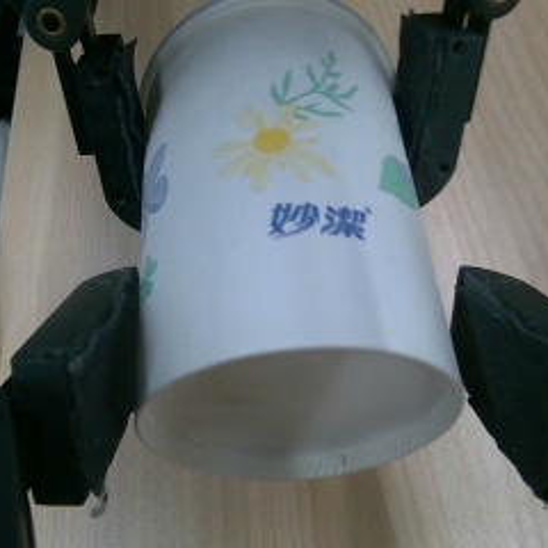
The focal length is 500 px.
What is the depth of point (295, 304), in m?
0.065
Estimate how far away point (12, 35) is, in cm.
27.6
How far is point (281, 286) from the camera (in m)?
0.066
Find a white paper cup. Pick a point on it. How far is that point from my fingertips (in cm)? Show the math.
Where the fingertips would meet: at (295, 311), depth ≈ 11.2 cm
White paper cup: at (302, 380), depth ≈ 6.7 cm
Forward = object depth - fingertip depth = 6.7 - 11.2 = -4.5 cm
Right of the fingertips ≈ -0.3 cm
Down from the fingertips ≈ 0.6 cm
Distance = √(forward² + right² + down²) = √((-4.5)² + (-0.3)² + 0.6²) = 4.5 cm
